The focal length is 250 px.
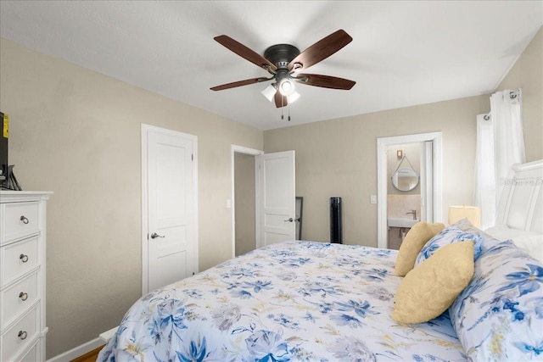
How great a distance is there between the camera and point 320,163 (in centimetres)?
412

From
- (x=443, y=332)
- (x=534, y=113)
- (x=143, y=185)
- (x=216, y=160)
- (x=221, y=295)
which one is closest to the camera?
(x=443, y=332)

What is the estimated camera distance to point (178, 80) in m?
2.56

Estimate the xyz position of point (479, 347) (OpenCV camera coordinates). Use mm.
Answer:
(655, 523, 797)

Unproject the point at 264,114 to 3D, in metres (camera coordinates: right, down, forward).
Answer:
(-0.11, -0.98, 3.74)

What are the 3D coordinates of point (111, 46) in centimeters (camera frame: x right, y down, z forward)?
(-123, -104, 195)

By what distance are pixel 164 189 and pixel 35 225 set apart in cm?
140

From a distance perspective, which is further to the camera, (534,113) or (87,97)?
(87,97)

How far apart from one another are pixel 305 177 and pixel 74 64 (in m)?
3.23

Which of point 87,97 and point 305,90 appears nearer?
point 87,97

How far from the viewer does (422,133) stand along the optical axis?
3.33 meters

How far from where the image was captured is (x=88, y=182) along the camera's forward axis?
7.45ft

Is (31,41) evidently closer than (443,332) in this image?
No

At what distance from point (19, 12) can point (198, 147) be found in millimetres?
1995

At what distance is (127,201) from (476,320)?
276cm

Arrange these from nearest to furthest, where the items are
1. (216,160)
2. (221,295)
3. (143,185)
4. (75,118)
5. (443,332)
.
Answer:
1. (443,332)
2. (221,295)
3. (75,118)
4. (143,185)
5. (216,160)

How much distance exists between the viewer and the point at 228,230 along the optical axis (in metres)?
3.83

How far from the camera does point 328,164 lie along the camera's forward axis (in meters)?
4.04

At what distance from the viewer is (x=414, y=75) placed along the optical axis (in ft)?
8.20

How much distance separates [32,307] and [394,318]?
205 centimetres

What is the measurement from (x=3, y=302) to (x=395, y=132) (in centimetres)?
401

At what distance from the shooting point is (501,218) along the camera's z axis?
1900mm

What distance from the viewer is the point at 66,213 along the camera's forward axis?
2.12m
